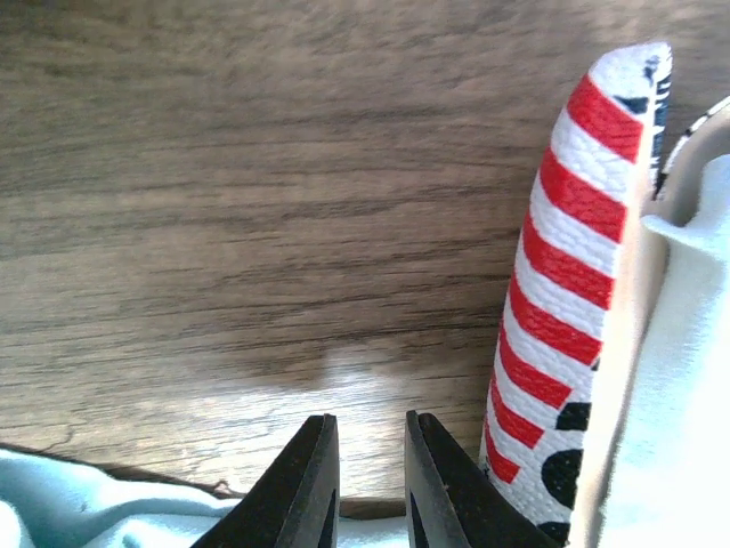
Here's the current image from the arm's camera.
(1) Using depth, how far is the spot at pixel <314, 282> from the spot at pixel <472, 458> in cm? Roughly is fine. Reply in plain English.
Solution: In the real scene, the spot at pixel <314, 282> and the spot at pixel <472, 458> are separated by 7 centimetres, point to point.
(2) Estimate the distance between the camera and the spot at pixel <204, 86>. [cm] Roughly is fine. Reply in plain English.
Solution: The photo places the spot at pixel <204, 86> at a depth of 8 centimetres.
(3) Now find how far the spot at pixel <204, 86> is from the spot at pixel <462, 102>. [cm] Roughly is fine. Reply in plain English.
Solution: The direct distance between the spot at pixel <462, 102> and the spot at pixel <204, 86> works out to 5 centimetres.
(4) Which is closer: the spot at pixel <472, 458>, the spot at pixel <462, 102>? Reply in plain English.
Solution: Comparing the spot at pixel <472, 458> and the spot at pixel <462, 102>, the smaller distance from the camera belongs to the spot at pixel <462, 102>.
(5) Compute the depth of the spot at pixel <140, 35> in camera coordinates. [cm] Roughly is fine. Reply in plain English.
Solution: The distance between the camera and the spot at pixel <140, 35> comes out to 8 centimetres.
